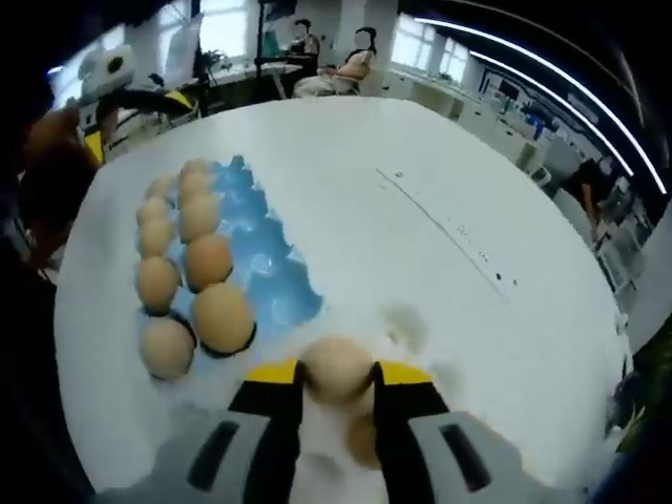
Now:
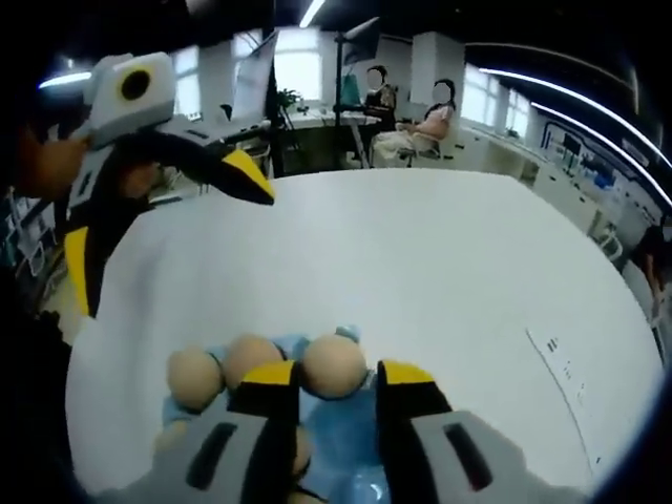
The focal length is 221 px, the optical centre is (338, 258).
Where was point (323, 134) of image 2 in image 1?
[247, 86]
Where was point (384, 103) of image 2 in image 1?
[308, 51]
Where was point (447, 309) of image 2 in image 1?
[305, 155]
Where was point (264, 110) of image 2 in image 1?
[192, 69]
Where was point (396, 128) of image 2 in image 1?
[317, 73]
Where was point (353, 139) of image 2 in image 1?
[275, 87]
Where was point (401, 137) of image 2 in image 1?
[321, 80]
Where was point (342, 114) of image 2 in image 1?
[263, 66]
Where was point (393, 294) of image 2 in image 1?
[270, 153]
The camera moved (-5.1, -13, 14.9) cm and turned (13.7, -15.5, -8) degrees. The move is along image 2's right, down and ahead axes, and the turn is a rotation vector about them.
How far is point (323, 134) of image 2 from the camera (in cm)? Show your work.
Match in image 1: (247, 86)
Lens distortion: too large to triangulate
Estimated depth ≈ 168.1 cm
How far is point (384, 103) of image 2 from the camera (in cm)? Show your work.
Match in image 1: (308, 51)
Lens distortion: too large to triangulate
Estimated depth ≈ 202.7 cm
